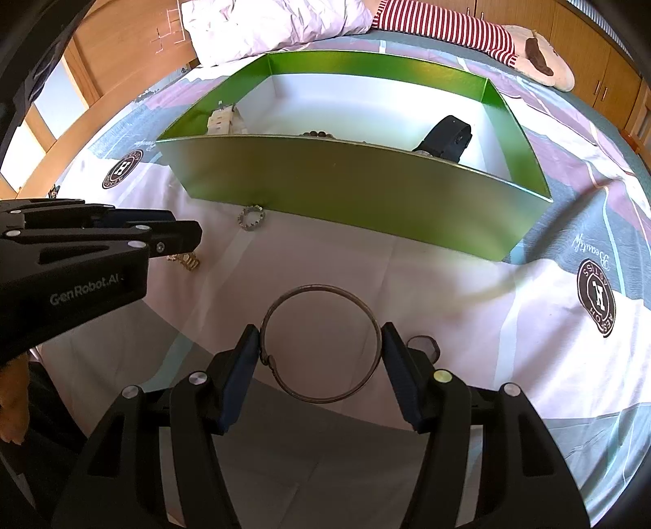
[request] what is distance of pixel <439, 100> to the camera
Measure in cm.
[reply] 22.3 centimeters.
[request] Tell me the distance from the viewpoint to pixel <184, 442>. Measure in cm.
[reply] 4.5 centimeters.
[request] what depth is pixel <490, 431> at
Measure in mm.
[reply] 53 millimeters.
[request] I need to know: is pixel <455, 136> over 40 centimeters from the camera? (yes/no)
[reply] No.
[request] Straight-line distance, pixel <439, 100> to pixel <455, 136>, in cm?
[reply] 12.3 centimeters.
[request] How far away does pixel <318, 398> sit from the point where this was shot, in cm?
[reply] 12.5 centimeters.
